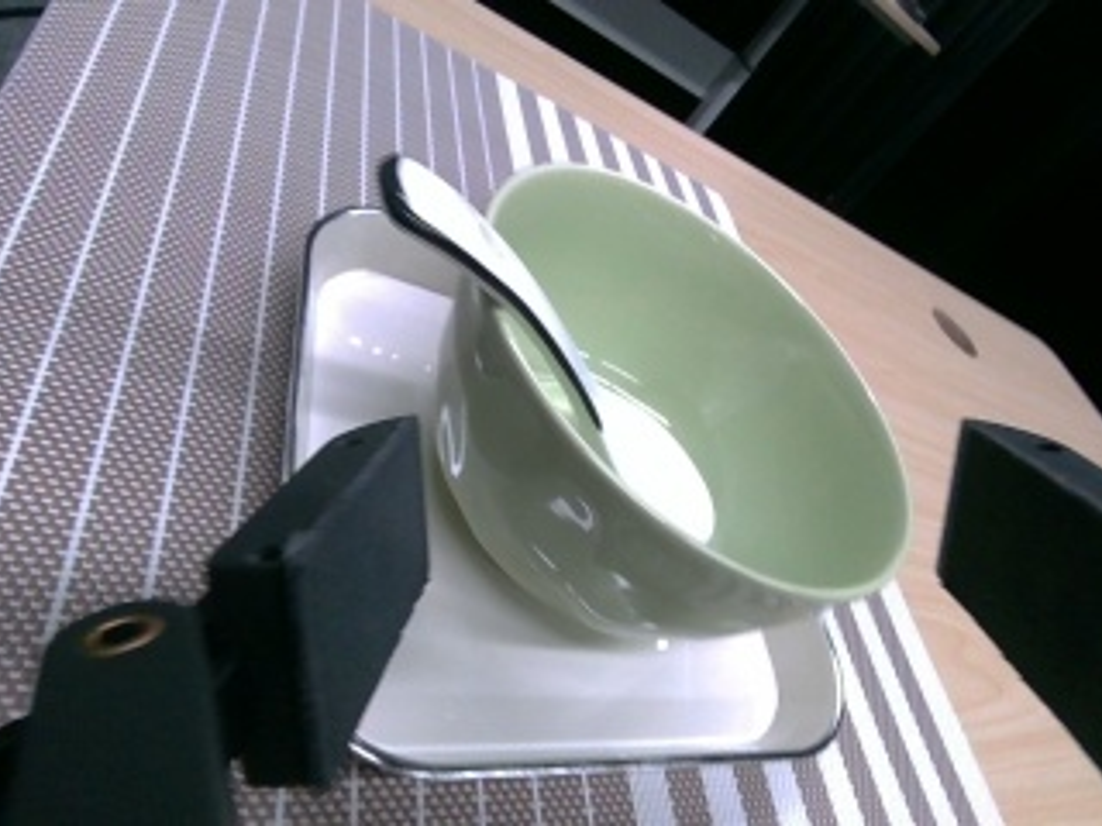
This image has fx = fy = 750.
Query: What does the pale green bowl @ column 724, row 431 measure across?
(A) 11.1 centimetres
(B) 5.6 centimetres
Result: (A) 11.1 centimetres
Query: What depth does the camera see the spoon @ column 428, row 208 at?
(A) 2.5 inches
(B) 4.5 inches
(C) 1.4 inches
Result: (B) 4.5 inches
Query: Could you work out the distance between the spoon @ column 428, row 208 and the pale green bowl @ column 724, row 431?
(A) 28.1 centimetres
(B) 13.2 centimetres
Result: (B) 13.2 centimetres
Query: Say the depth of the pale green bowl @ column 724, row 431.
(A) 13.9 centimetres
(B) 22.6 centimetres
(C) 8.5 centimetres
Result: (B) 22.6 centimetres
